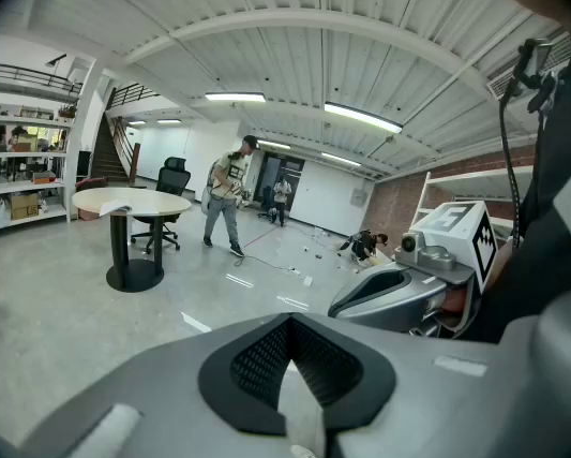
deeper of point (x=255, y=93) and point (x=306, y=222) = Point (x=306, y=222)
point (x=411, y=143) z-depth = 2.6m
point (x=286, y=91) to point (x=312, y=210) straight line = 3.6m
point (x=156, y=279) camera depth = 1.2m
point (x=312, y=210) vs point (x=196, y=227) nearer = Point (x=196, y=227)
sensor-to-point (x=286, y=91) distance = 2.5m
